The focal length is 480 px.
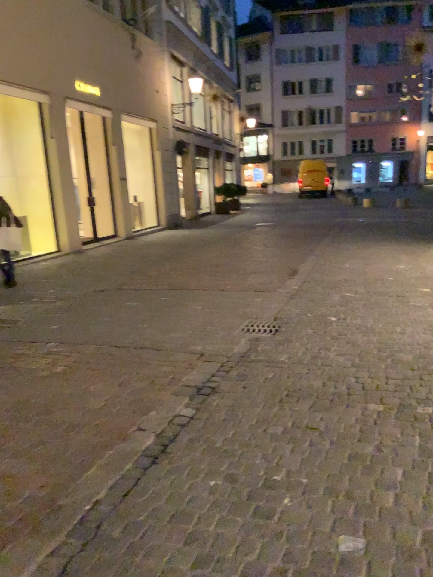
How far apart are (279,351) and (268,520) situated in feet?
6.78

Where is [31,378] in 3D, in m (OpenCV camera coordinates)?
(-1.37, 0.72, 3.56)

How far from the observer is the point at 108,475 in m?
2.31

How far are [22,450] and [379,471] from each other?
1.82 meters

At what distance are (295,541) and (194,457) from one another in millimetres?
763

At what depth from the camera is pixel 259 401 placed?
3012 millimetres

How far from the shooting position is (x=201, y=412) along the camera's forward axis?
2918mm

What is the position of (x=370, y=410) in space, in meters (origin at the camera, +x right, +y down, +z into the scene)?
(0.89, 0.74, 2.76)

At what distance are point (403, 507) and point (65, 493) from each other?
1.47 meters

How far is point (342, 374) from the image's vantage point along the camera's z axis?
333 centimetres

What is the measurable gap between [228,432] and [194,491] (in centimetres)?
55

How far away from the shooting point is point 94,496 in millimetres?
2158

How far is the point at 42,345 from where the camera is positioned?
4.34m

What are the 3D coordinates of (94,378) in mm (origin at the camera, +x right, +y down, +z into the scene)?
(-889, 711, 3514)

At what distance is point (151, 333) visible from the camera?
4582 millimetres

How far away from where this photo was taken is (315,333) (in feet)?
14.0

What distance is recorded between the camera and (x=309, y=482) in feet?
6.95
